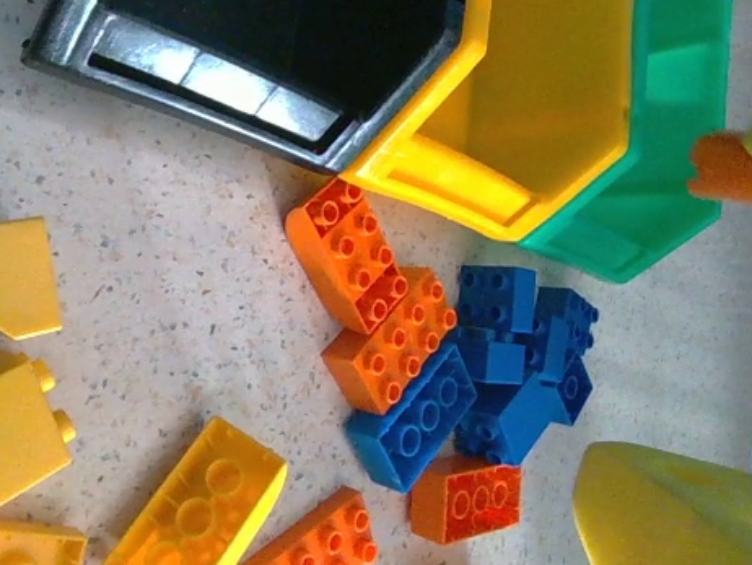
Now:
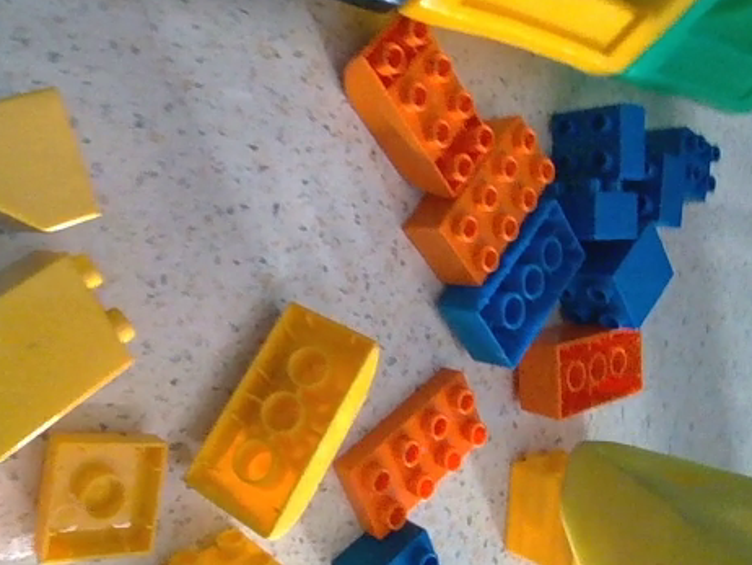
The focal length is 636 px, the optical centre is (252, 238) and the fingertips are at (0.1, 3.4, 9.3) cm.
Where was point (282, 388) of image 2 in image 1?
[198, 494]
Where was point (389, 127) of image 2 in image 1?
[319, 268]
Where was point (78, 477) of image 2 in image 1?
[0, 564]
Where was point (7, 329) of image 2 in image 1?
out of view
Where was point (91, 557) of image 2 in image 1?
out of view
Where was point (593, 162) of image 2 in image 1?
[490, 314]
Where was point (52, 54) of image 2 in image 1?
[39, 177]
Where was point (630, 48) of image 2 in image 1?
[526, 223]
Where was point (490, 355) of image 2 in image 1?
[386, 479]
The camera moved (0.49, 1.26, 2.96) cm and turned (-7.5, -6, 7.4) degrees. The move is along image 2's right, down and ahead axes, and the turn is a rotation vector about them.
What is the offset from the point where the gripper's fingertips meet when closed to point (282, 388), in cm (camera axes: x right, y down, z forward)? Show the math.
Same point in image 1: (198, 494)
Lens distortion: small, but the point shifts too little to triangulate reliably
Depth ≈ 19.6 cm
Right of the camera = (x - centre x) · depth / focal length = (282 - 252) · 19.6 / 636 = 0.9 cm
Down from the camera = (y - centre y) · depth / focal length = (388 - 238) · 19.6 / 636 = 4.6 cm
Offset = (right, down, depth) - fingertips = (0.9, 4.6, 19.6) - (0.1, 3.4, 9.3) = (0.8, 1.2, 10.3) cm
Between the fingers? no
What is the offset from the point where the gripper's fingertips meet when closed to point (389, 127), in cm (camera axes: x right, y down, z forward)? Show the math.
Same point in image 1: (319, 268)
Lens distortion: small
Without the rotation = (319, 268) rotated by (7.5, 6, -7.4) degrees = (386, 171)
Parallax in y = 171 - 127 = 44 px
Pixels from centre = 171 - 238 = -67 px
Depth = (focal length · move down - pixels from centre · move ahead) / parallax = (636 · 1.26 - (-67) · 2.96) / 44 = (801.36 - (-198.32)) / 44 = 999.68 / 44 = 22.7 cm
Right of the camera = (x - centre x) · depth / focal length = (389 - 252) · 22.7 / 636 = 4.9 cm
Down from the camera = (y - centre y) · depth / focal length = (127 - 238) · 22.7 / 636 = -4.0 cm
Offset = (right, down, depth) - fingertips = (4.9, -4.0, 22.7) - (0.1, 3.4, 9.3) = (4.8, -7.4, 13.4) cm
Between the fingers? no
